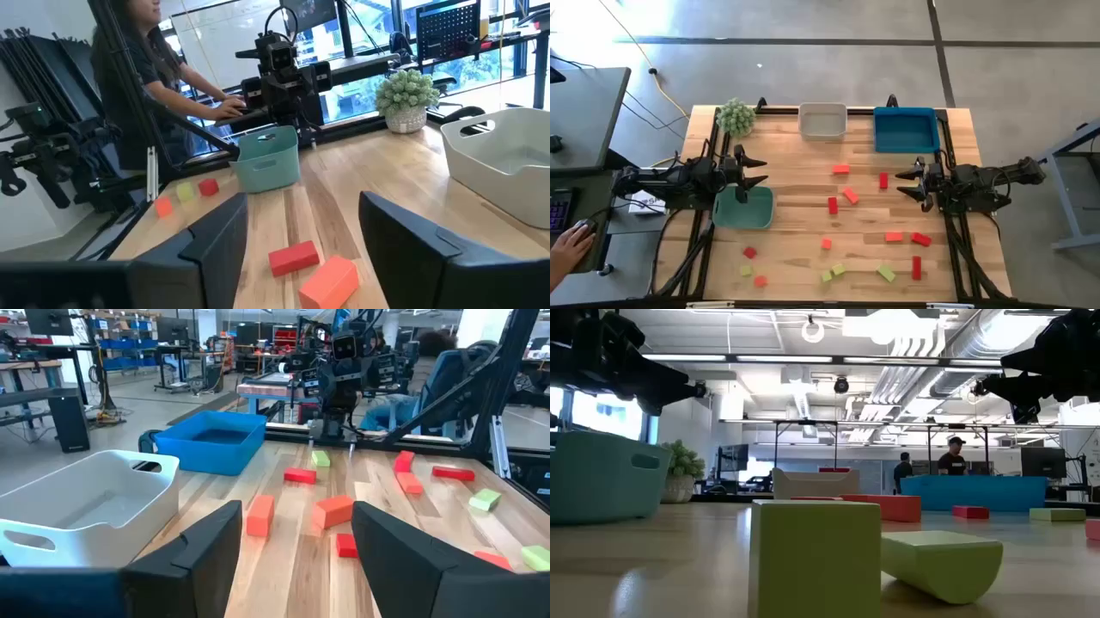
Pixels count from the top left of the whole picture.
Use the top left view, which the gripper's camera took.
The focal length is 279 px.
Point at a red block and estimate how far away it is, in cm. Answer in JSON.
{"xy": [293, 256], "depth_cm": 34.4}
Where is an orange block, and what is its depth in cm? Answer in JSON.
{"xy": [327, 280], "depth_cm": 27.8}
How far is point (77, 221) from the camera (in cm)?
306.6
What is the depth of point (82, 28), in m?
2.427
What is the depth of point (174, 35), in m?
2.899
